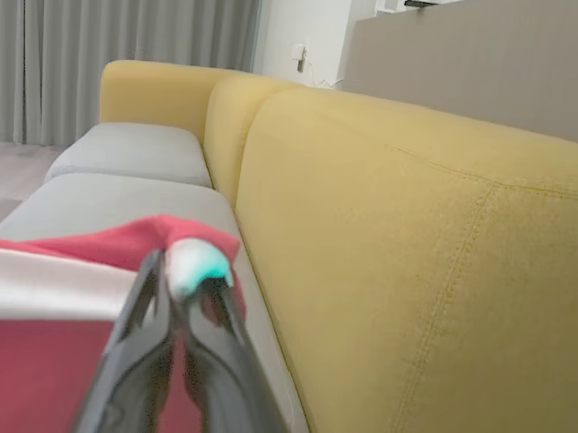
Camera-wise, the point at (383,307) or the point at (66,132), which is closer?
It looks like the point at (383,307) is nearer.

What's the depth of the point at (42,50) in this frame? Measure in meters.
3.08 m from the camera.

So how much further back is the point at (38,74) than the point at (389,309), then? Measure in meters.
2.60 m behind.

